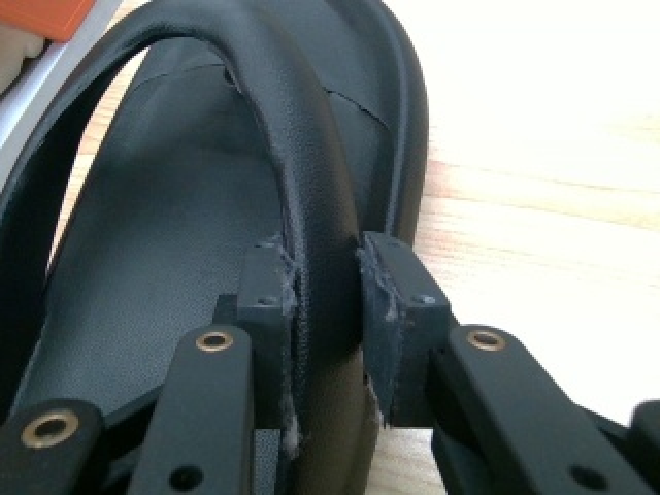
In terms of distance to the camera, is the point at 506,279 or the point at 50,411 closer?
the point at 50,411

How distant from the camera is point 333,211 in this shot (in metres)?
0.090

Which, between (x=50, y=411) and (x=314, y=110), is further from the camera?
(x=314, y=110)

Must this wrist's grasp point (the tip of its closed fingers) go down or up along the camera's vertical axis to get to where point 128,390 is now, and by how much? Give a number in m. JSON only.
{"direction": "down", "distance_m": 0.032}

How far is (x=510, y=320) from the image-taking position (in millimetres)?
136

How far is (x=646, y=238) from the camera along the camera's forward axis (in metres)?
0.145

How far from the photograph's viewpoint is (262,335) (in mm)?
75

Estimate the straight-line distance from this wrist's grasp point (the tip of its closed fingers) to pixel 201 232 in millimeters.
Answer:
58

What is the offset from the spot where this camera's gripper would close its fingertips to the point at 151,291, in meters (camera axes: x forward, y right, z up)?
(0.028, -0.056, -0.006)

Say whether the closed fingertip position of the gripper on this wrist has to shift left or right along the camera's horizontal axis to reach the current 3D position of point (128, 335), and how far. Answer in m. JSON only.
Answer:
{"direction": "left", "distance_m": 0.060}

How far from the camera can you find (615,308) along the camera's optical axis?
137mm

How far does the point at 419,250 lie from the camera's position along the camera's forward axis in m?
0.148

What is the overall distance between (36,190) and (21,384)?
0.214ft

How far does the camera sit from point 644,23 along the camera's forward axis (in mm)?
184

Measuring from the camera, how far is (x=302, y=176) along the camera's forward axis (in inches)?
3.46

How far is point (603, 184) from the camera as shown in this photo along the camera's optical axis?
6.08 inches

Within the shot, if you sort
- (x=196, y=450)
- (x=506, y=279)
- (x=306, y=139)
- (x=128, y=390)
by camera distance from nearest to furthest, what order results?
1. (x=196, y=450)
2. (x=306, y=139)
3. (x=128, y=390)
4. (x=506, y=279)

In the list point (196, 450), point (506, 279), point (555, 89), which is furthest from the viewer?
point (555, 89)

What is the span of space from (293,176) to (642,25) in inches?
6.85

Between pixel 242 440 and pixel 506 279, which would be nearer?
pixel 242 440

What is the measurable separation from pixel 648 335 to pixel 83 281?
0.579 feet

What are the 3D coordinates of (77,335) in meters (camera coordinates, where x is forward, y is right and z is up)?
(0.139, -0.083, -0.029)

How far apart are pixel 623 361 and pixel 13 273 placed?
0.190 metres

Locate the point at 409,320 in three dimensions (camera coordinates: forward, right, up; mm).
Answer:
(74, 13, -12)

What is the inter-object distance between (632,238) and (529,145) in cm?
4.4

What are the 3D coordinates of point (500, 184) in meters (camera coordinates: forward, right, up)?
(0.157, 0.057, 0.021)
